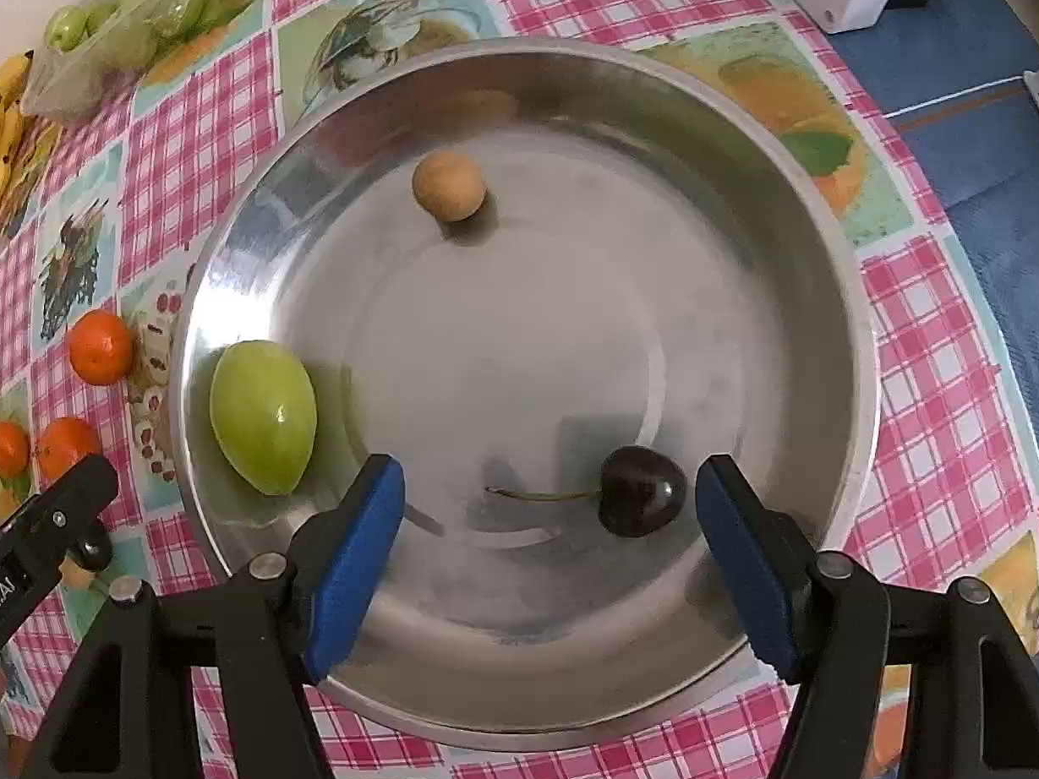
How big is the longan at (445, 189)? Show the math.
Real size ≈ 2.4 cm
Opposite edges: (426, 211), (473, 159)
Size in the image = √((473 − 426)² + (211 − 159)²) = 70 px
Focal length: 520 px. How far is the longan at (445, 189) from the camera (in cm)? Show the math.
Distance = focal length × real size / size in the image = 520 × 2.4 / 70 = 17.8 cm
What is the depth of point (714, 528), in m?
0.10
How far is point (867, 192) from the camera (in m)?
0.17
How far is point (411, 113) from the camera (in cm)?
17.8
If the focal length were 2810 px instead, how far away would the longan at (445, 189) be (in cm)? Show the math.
Distance = focal length × real size / size in the image = 2810 × 2.4 / 70 = 96.3 cm
